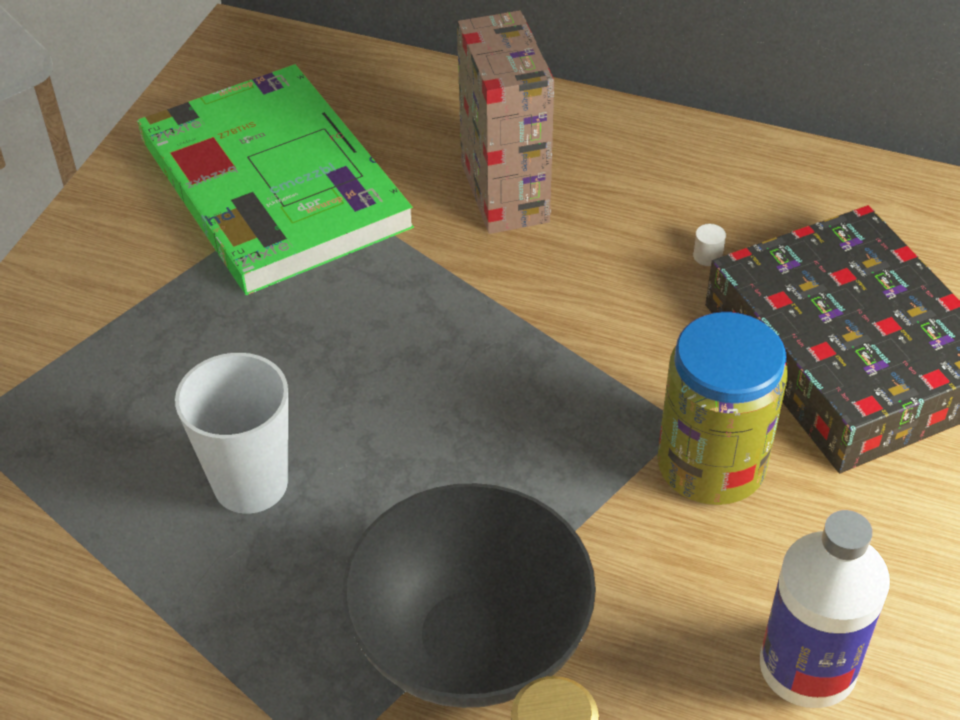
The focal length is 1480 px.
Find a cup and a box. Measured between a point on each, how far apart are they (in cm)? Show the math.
Cup: at (232, 409), depth ≈ 115.8 cm
Box: at (852, 333), depth ≈ 120.2 cm
Gap in the image plane ≈ 50.0 cm
Depth gap = 120.2 - 115.8 = 4.4 cm
Straight-line distance = √(gap in the image plane² + depth gap²) = √(50.0² + 4.4²) = 50.2 cm
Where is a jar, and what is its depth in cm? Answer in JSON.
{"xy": [721, 408], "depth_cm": 106.9}
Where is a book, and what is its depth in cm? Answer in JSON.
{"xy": [274, 177], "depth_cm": 138.5}
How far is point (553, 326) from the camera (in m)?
1.289
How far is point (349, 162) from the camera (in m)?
1.398
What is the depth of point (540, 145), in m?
1.304
